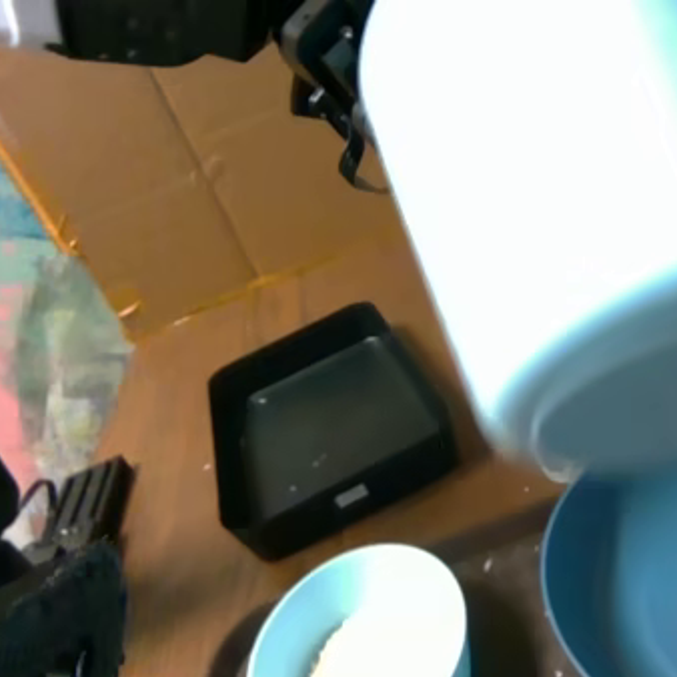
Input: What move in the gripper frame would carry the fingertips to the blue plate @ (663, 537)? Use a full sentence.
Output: Move the gripper 13.1 cm right, 17.8 cm down and 22.5 cm forward.
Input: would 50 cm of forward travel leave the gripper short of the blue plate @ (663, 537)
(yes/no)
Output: No
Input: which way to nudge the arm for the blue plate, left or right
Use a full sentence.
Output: From the hand's current position, the blue plate is to the right.
